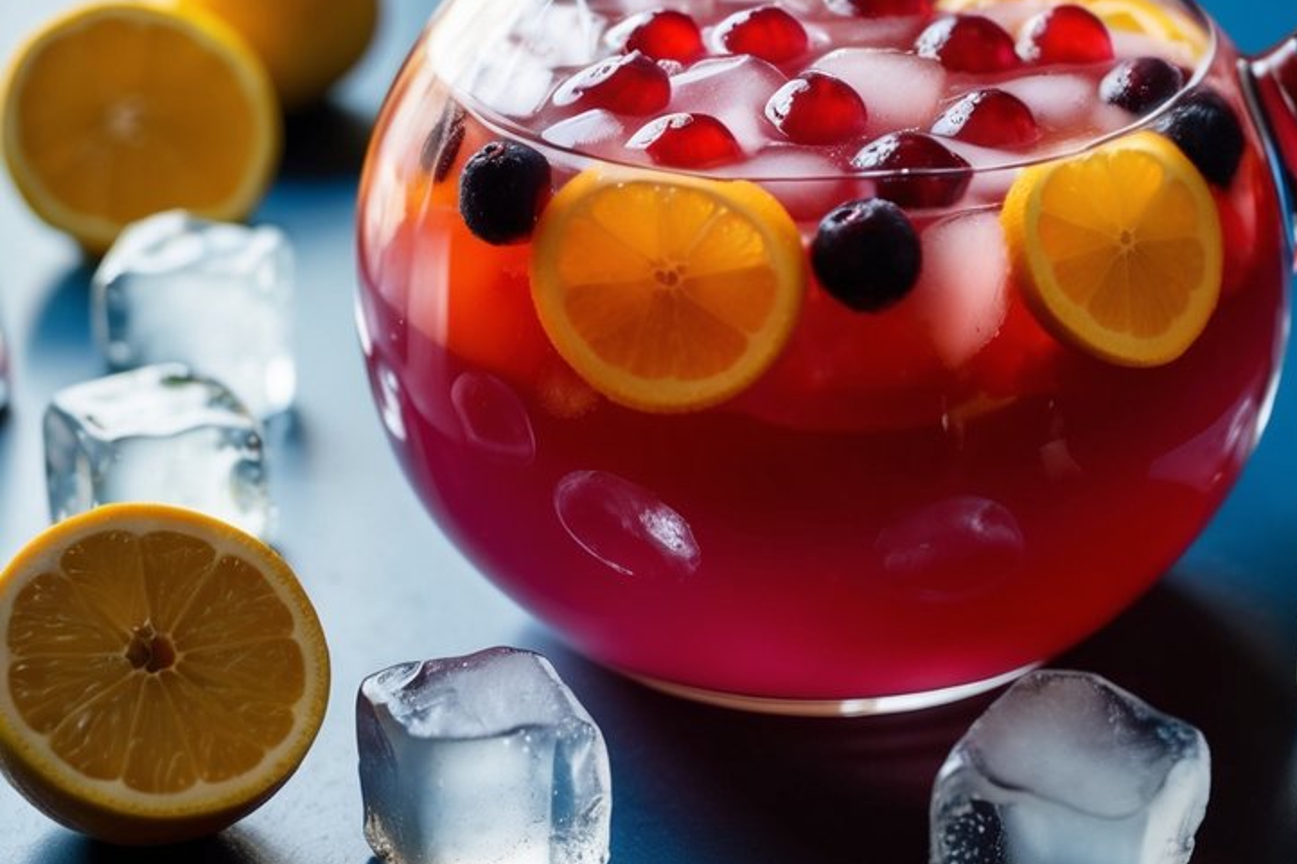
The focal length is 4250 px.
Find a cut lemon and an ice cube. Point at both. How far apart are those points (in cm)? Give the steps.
Cut lemon: at (667, 284), depth ≈ 76.4 cm
Ice cube: at (482, 780), depth ≈ 75.2 cm
Offset in the image plane ≈ 9.2 cm
Depth offset = 76.4 - 75.2 = 1.2 cm
Total distance = √(offset in the image plane² + depth offset²) = √(9.2² + 1.2²) = 9.3 cm
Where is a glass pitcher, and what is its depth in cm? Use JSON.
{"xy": [857, 94], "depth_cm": 79.7}
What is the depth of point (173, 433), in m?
0.848
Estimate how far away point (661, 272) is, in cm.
76.6
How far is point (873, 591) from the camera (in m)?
0.769
